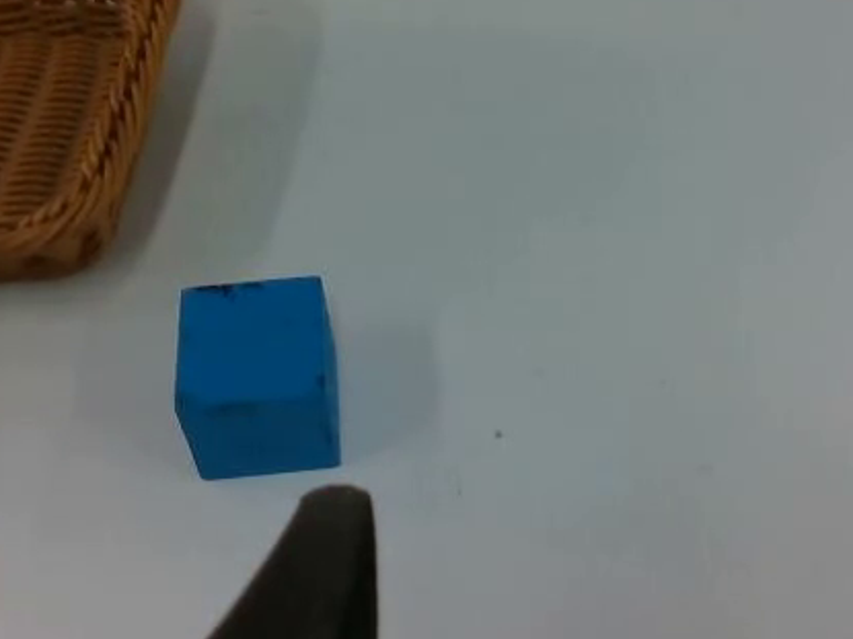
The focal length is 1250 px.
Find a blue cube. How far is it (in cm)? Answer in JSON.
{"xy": [255, 352], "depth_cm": 40.9}
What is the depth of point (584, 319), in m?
0.470
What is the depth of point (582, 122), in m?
0.540
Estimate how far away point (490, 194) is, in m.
0.516
